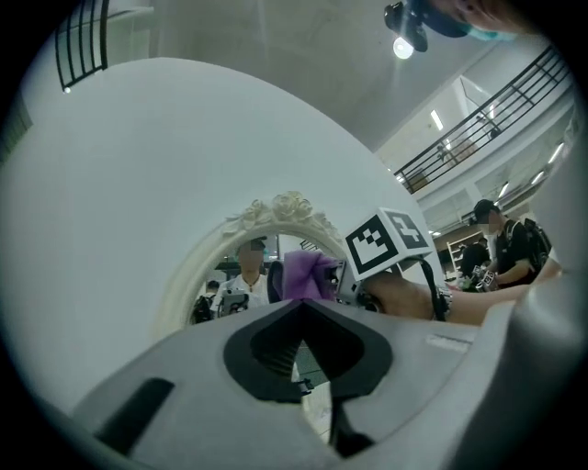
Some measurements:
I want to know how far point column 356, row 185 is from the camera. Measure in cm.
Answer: 59.4 cm
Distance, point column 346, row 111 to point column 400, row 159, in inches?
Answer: 83.6 in
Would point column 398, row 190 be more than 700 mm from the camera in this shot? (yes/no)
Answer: yes
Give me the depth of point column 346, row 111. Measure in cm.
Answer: 302.9 cm
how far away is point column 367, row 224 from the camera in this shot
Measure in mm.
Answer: 148 mm
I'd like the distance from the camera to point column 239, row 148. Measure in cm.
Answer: 34.7 cm
